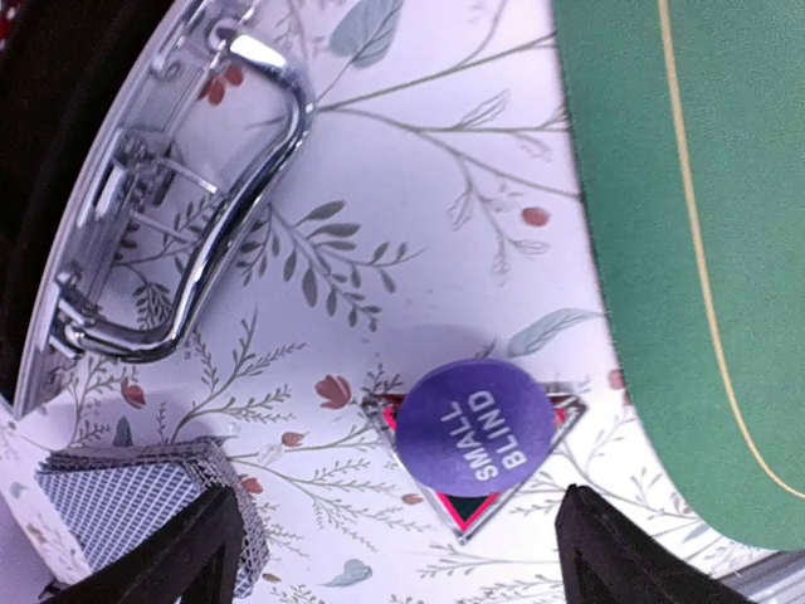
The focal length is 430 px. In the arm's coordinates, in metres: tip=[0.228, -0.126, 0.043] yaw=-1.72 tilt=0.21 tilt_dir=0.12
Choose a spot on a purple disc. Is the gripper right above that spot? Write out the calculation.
Purple disc: pixel (476, 427)
Going straight down, the gripper lands at: (405, 453)
Gap right in the picture ~ 0.020 m
Gap up in the picture ~ 0.009 m
Picture right, in the arm's axes = (cos(yaw), sin(yaw)) = (cos(-1.72), sin(-1.72)) = (-0.149, -0.989)
Picture up, in the arm's axes = (-sin(yaw), cos(yaw)) = (0.989, -0.149)
Move = gap right * picture right + gap up * picture up = 0.020 * (-0.149, -0.989) + 0.009 * (0.989, -0.149) = (0.006, -0.021) m
New position = tip + move = (0.228, -0.126) + (0.006, -0.021) = (0.234, -0.147) m
Distance to move = sqrt(0.006**2 + (-0.021)**2) = 0.022 m
Lined up (within 0.02 m)? 0.022 >= 0.02, so no
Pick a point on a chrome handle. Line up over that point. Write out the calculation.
Chrome handle: pixel (93, 334)
Going straight down, the gripper lands at: (405, 453)
Gap right in the picture ~ -0.094 m
Gap up in the picture ~ 0.036 m
Picture right, in the arm's axes = (cos(yaw), sin(yaw)) = (cos(-1.72), sin(-1.72)) = (-0.149, -0.989)
Picture up, in the arm's axes = (-sin(yaw), cos(yaw)) = (0.989, -0.149)
Move = gap right * picture right + gap up * picture up = -0.094 * (-0.149, -0.989) + 0.036 * (0.989, -0.149) = (0.050, 0.088) m
New position = tip + move = (0.228, -0.126) + (0.050, 0.088) = (0.278, -0.038) m
Distance to move = sqrt(0.050**2 + 0.088**2) = 0.101 m
Lined up already (within 0.02 m)? 0.101 >= 0.02, so no
